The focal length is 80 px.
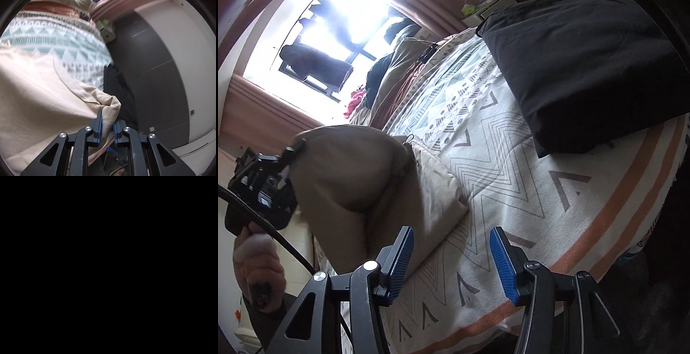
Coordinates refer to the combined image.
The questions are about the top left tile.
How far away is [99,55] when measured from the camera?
568 mm

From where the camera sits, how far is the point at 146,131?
1312 millimetres

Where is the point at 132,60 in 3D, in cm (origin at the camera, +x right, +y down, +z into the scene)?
(44.3, -54.3, 134.5)

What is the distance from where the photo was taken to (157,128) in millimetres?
1193

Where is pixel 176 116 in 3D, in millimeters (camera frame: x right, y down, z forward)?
(1154, 401, 1001)

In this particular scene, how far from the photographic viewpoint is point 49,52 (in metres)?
0.256

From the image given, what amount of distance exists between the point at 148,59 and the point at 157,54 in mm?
200

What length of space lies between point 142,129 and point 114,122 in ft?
5.157

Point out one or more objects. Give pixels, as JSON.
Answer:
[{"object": "large beige cloth garment", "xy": [40, 97]}]

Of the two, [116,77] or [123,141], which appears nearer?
[123,141]

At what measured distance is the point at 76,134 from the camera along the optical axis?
0.227 ft

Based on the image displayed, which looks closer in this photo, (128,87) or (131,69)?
(128,87)

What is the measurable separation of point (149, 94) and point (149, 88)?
100 millimetres

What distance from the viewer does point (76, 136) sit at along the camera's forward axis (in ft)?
0.217

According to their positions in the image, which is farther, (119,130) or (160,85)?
(160,85)

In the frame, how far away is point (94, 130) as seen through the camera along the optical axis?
77 millimetres

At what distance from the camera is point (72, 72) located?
0.326 m

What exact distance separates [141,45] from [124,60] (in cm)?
44.3
